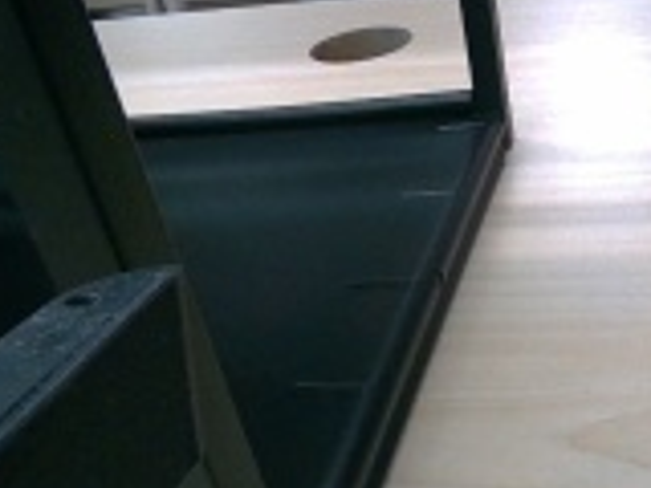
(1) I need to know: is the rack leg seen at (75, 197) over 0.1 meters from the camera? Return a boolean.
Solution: false
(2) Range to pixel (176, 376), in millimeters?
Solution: 48 millimeters or so.
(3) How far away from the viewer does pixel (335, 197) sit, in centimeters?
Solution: I'd say 15.6 centimeters.
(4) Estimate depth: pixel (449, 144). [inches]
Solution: The depth is 6.5 inches.
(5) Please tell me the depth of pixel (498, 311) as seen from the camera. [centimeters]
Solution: Approximately 12.9 centimeters.
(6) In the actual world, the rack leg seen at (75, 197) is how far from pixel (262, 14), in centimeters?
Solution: About 24.7 centimeters.
